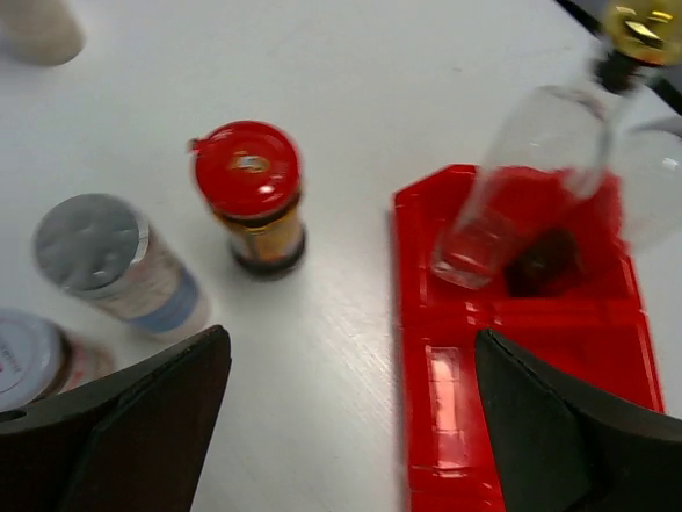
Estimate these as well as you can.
* **forward TCP travel left to the gold spout (cm):** 9.8
* **sideways move to the red-lidded jar (cm):** 6.7 left
* **side offset from the jaws to the gold spout (cm):** 11.0 right
* **the red-lidded jar depth along approach from fingertips (cm):** 13.2
